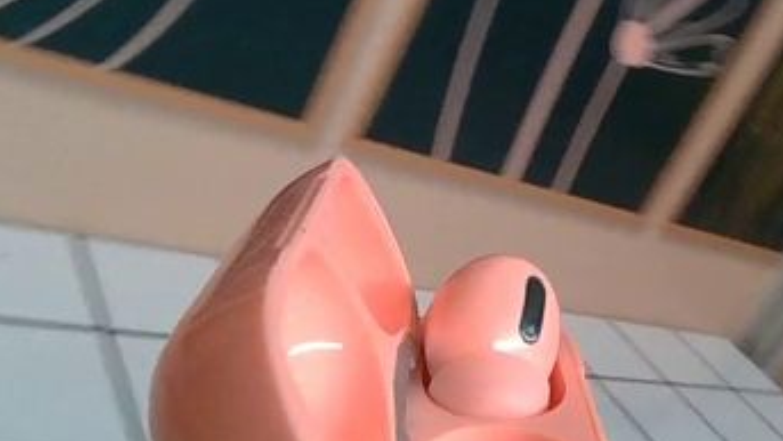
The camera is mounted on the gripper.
[request] Ignore everything else; how wide is the earbud? In metres, please. Digits only.
[reply] 0.015
[request] Based on this photo, what's the distance between the earbud at x=494, y=323 and the lid at x=284, y=369? In metres, please. Digits only.
[reply] 0.034
